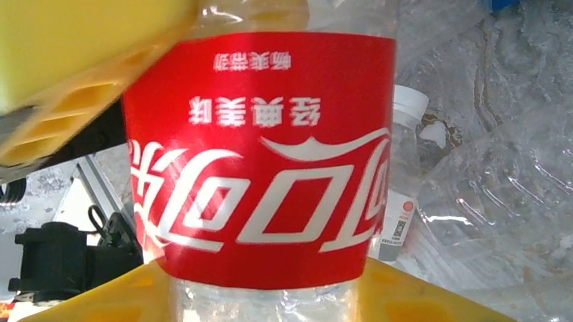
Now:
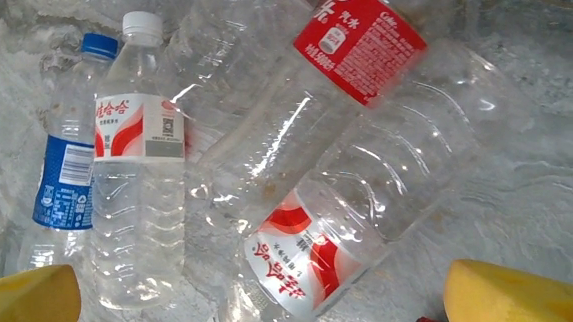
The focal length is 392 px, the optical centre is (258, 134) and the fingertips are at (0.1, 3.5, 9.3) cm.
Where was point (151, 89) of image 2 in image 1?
[402, 185]
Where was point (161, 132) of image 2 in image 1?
[392, 235]
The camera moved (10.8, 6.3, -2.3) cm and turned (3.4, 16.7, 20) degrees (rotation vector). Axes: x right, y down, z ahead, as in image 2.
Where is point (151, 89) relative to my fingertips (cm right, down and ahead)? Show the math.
Match in image 1: (402, 185)
Lens distortion: small
Corrected for the turn = (402, 185) rotated by (-3.4, -16.7, -20) degrees = (296, 174)
Shift in x = 296 - 151 = 145 px
Pixels from centre = 296 - 258 = 38 px
Depth = (focal length * move right - pixels from centre * move ahead) / shift = (392 * 10.8 - 38 * (-2.3)) / 145 = (4233.6 - (-87.4)) / 145 = 4321 / 145 = 29.8 cm
Right of the camera = (x - centre x) * depth / focal length = (151 - 258) * 29.8 / 392 = -8.1 cm
Down from the camera = (y - centre y) * depth / focal length = (89 - 134) * 29.8 / 392 = -3.4 cm
From the fingertips = (right, down, depth) - fingertips = (-8.1, -3.4, 29.8) - (0.1, 3.5, 9.3) = (-8.2, -6.9, 20.5) cm
Would the fingertips close on that exact spot? no
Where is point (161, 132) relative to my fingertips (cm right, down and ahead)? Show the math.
Match in image 1: (392, 235)
Lens distortion: small
Corrected for the turn = (392, 235) rotated by (-3.4, -16.7, -20) degrees = (304, 222)
Shift in x = 304 - 161 = 143 px
Pixels from centre = 304 - 258 = 46 px
Depth = (focal length * move right - pixels from centre * move ahead) / shift = (392 * 10.8 - 46 * (-2.3)) / 143 = (4233.6 - (-105.8)) / 143 = 4339.4 / 143 = 30.3 cm
Right of the camera = (x - centre x) * depth / focal length = (161 - 258) * 30.3 / 392 = -7.5 cm
Down from the camera = (y - centre y) * depth / focal length = (132 - 134) * 30.3 / 392 = -0.2 cm
From the fingertips = (right, down, depth) - fingertips = (-7.5, -0.2, 30.3) - (0.1, 3.5, 9.3) = (-7.6, -3.7, 21.0) cm
Would the fingertips close on that exact spot? no
